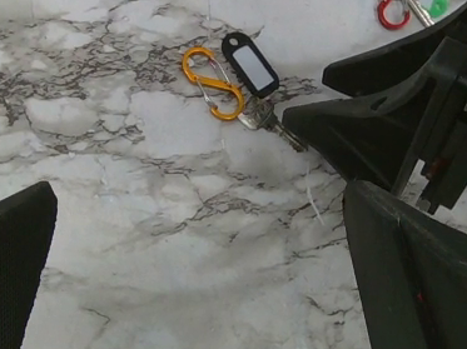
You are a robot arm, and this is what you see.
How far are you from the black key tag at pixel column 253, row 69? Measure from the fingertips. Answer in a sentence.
The fingertips are 180 millimetres from the black key tag at pixel column 253, row 69.
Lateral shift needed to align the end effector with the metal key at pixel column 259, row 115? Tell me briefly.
About 31 millimetres to the right.
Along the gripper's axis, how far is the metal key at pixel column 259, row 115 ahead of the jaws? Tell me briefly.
About 126 millimetres, forward only.
